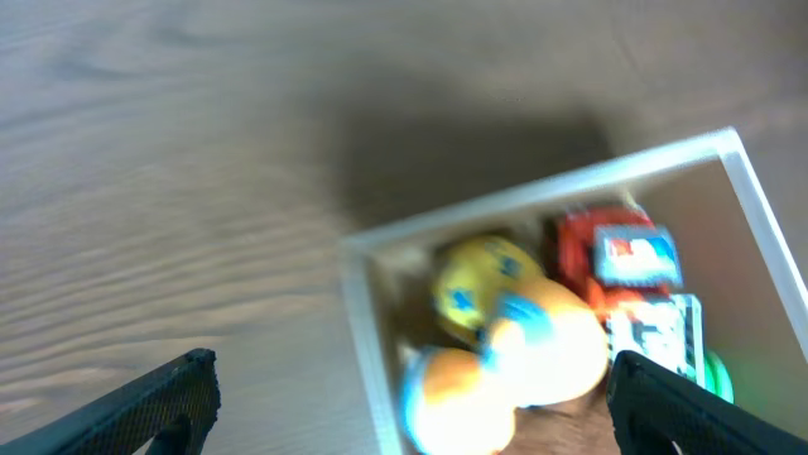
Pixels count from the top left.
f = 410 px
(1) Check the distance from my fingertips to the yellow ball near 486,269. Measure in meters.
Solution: 0.135 m in a straight line.
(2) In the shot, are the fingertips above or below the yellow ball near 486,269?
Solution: The fingertips appear below the yellow ball near 486,269 in the shot.
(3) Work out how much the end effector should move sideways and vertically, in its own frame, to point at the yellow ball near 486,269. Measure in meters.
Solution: Aligning the claw with the yellow ball near 486,269 in the gripper's frame takes 0.043 m to the right and 0.046 m down.
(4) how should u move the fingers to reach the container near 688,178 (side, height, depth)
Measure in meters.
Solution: 0.148 m to the right, 0.002 m up and 0.133 m forward, gripper frame.
